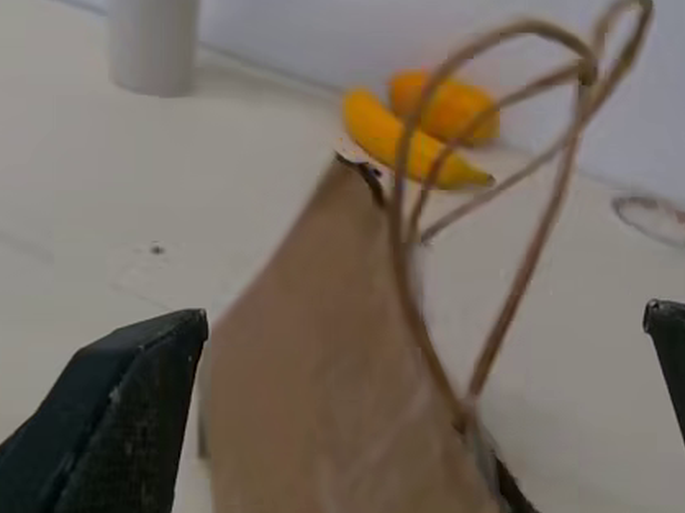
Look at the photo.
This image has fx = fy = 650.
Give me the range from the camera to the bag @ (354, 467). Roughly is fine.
170 millimeters
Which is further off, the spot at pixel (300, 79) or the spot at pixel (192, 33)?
The spot at pixel (300, 79)
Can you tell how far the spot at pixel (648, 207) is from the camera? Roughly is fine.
639 millimeters
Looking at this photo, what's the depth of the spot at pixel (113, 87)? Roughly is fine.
587 millimeters
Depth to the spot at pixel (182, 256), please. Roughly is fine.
395 millimeters
